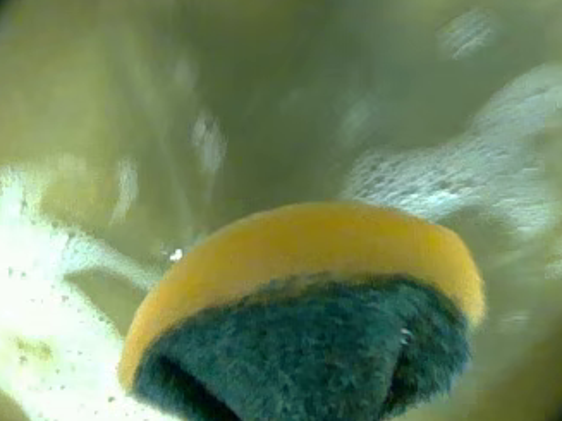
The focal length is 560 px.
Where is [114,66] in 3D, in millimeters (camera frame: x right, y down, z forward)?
(-34, -29, 118)

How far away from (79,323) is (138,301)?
15mm

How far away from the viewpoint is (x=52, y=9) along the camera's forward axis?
0.376ft

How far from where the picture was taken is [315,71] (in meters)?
0.119

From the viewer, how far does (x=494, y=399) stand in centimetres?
14.6

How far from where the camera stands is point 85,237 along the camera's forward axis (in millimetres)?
129

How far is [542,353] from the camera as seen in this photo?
14.2cm

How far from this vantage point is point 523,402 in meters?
0.146

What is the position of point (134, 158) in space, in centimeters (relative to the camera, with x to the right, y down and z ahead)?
(-3.1, -1.1, 12.4)

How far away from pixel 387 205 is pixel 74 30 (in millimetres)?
75

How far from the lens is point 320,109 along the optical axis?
4.79 inches

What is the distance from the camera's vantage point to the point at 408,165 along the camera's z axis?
126 millimetres

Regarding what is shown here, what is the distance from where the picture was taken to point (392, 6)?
116mm

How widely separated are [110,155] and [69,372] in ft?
0.182

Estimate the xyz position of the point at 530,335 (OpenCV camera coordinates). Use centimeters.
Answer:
(6.5, 3.3, 14.0)

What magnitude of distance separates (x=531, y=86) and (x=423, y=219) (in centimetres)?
3.8

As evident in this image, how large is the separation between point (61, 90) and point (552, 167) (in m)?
0.110

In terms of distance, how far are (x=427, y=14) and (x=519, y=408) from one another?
106 mm
